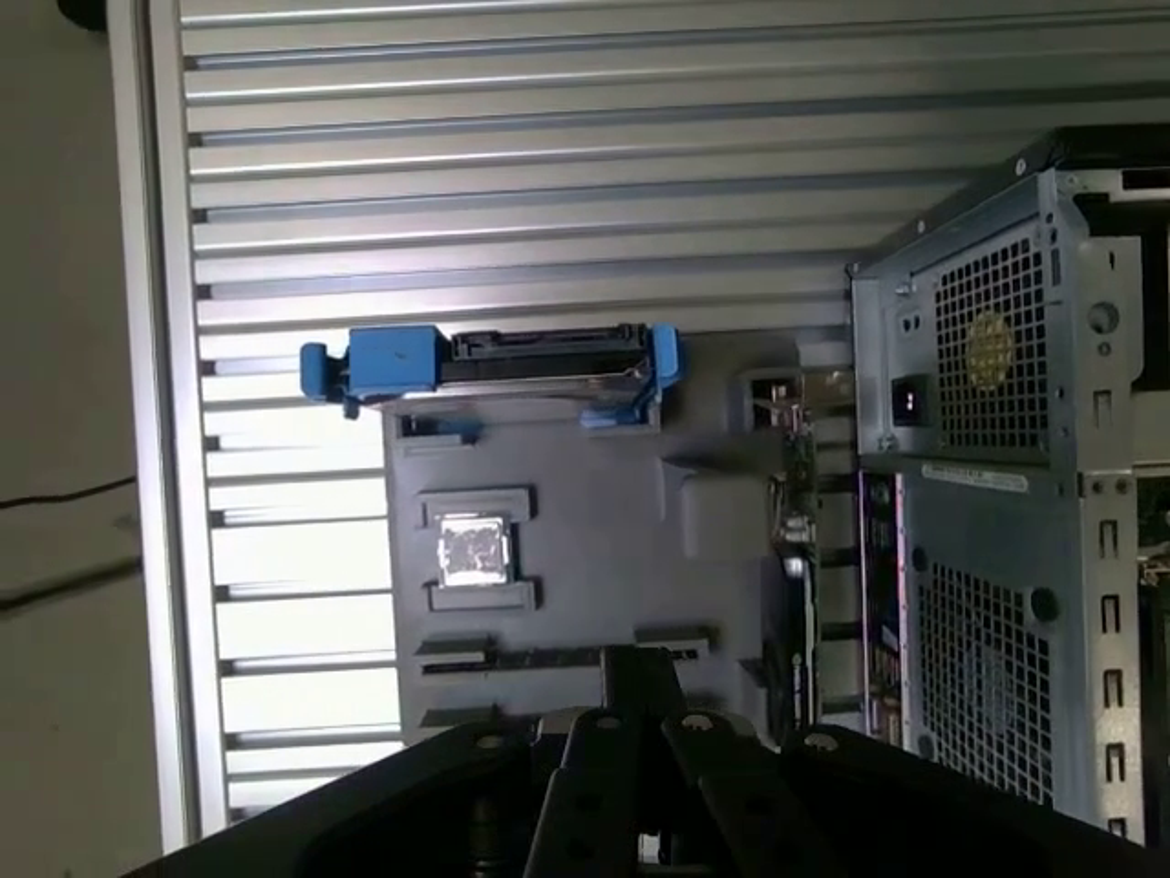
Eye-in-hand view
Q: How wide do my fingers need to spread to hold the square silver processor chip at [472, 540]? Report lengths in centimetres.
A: About 3.6 centimeters
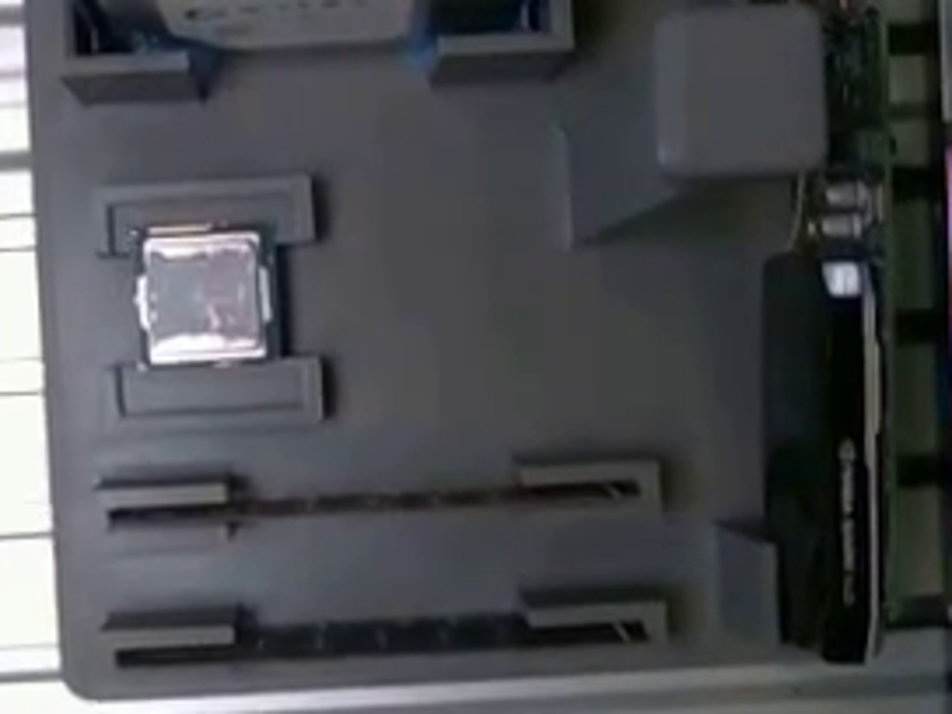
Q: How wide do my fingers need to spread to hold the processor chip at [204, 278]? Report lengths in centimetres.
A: About 3.4 centimeters
